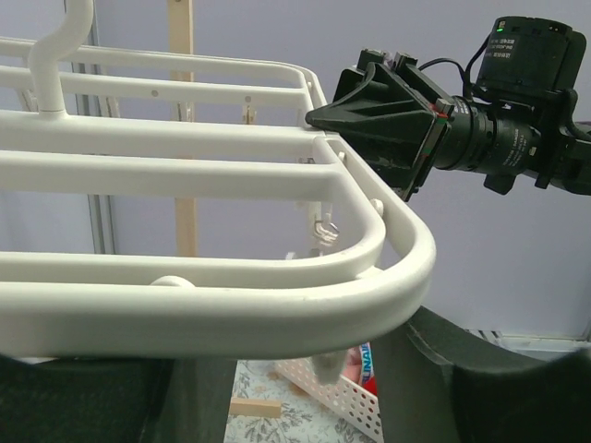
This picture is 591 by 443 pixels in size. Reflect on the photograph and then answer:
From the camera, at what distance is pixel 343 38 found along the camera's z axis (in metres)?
0.65

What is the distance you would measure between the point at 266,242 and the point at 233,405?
299 mm

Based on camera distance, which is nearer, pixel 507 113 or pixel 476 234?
pixel 507 113

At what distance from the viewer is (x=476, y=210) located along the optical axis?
75.5 cm

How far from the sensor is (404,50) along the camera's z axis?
2.132 ft

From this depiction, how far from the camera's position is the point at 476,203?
0.75 meters

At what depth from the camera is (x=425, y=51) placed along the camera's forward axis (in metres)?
0.65

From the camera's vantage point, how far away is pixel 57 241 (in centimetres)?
62.9

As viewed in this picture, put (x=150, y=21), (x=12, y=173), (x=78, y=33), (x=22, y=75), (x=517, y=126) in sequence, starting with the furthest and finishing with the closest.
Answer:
(x=150, y=21) > (x=517, y=126) > (x=22, y=75) > (x=78, y=33) > (x=12, y=173)

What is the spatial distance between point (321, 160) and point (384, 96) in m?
0.13

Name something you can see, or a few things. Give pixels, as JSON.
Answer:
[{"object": "small clip", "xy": [326, 368]}]

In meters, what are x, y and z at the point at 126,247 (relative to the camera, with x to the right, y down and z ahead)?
(-0.325, 0.051, 0.779)

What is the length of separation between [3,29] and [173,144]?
446mm

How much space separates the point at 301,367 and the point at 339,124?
49.5 cm

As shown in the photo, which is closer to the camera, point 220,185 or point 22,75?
point 220,185

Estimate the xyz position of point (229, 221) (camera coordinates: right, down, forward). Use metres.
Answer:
(-0.125, 0.001, 0.763)

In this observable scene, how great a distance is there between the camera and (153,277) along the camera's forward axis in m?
0.08

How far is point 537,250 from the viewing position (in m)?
0.78
